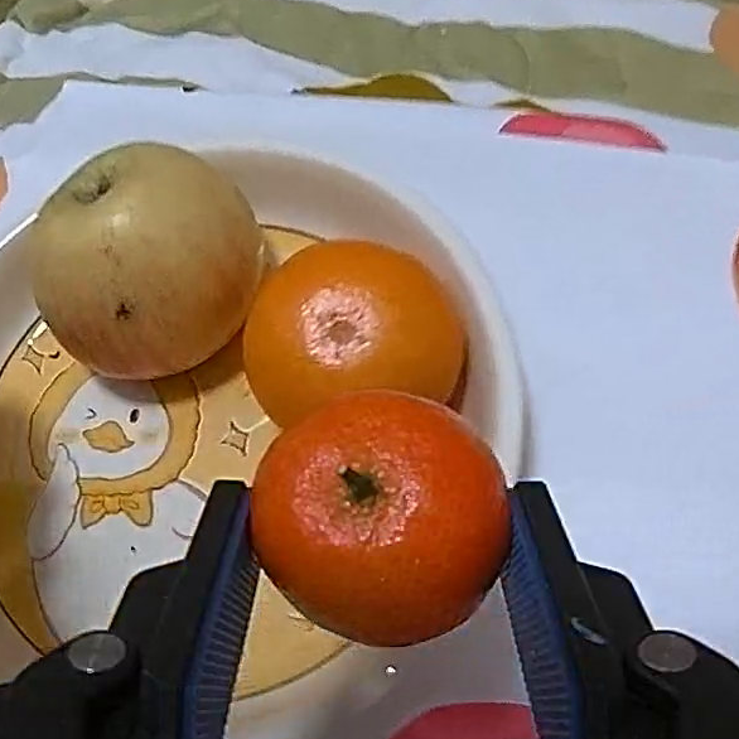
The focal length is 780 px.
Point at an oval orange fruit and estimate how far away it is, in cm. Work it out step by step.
Position in the image: (380, 502)
Endpoints: (250, 519), (508, 519)
Apparent span = 508 − 250 = 258 px
Real span ≈ 3.6 cm
Depth = focal length × real span ÷ apparent span = 780 × 3.6 ÷ 258 = 10.9 cm
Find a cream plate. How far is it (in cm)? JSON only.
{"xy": [64, 479], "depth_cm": 23.0}
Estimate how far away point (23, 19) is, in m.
0.721
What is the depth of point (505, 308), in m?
0.245
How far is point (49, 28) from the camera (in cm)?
71.5
